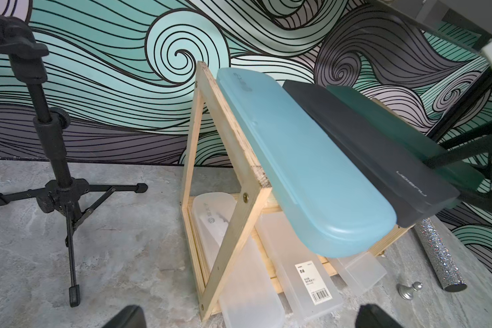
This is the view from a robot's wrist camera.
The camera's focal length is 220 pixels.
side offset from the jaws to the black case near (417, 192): 0.143 m right.
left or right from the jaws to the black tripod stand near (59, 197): Left.
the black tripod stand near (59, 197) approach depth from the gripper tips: 0.167 m.
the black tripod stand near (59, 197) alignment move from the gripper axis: 0.224 m left; 0.038 m down.
